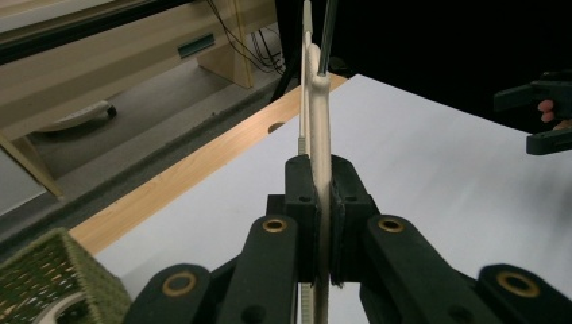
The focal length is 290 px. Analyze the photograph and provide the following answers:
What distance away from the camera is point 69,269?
0.32 metres

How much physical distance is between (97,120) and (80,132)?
12.0cm

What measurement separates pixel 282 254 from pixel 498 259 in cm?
40.7

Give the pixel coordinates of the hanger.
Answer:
[317, 114]

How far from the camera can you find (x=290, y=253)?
0.200 feet

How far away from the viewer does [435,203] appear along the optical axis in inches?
16.61

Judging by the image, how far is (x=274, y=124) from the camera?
612mm

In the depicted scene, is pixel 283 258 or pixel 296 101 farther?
pixel 296 101

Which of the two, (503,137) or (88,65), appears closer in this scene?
(503,137)

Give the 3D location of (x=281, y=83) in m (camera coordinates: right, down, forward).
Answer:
(-0.029, -0.427, 1.587)

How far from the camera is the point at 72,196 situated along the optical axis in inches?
51.98

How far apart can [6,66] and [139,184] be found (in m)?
0.62

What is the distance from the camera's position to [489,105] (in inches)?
34.78

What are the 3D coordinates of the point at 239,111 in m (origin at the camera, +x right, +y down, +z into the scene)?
(-0.269, -0.288, 1.675)

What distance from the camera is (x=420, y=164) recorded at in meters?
0.48

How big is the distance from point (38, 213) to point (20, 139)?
1.279 ft

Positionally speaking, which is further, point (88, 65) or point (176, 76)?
point (176, 76)

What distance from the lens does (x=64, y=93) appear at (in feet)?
3.90
